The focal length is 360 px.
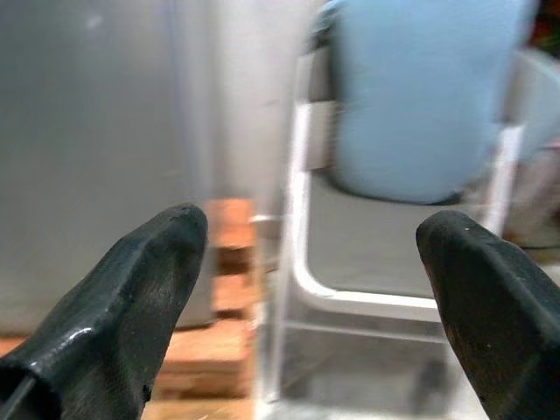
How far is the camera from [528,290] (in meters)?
0.06

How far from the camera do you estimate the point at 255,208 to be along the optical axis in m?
1.12

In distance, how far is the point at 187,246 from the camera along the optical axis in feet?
0.30

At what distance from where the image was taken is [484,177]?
2.488ft

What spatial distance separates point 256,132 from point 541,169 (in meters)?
0.79

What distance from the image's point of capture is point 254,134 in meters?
0.95

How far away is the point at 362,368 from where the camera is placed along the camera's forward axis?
0.88 meters

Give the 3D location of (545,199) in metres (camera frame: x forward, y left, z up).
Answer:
(1.063, -0.799, 0.015)

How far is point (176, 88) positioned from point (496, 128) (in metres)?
0.60

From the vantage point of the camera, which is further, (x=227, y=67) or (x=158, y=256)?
(x=227, y=67)

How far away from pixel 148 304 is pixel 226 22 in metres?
0.86

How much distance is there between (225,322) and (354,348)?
1.206 feet

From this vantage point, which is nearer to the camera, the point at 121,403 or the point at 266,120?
the point at 121,403

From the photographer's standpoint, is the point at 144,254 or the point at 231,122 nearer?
the point at 144,254

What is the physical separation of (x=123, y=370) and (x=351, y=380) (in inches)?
36.03

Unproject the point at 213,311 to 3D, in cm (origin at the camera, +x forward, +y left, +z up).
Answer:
(73.9, 13.6, -22.2)

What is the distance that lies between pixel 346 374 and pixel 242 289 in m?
0.34

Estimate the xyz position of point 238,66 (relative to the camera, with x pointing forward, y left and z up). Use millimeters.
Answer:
(849, 98, 332)

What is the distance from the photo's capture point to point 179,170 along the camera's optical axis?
0.47 meters

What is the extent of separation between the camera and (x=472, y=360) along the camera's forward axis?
76mm

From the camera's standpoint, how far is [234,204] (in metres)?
1.03
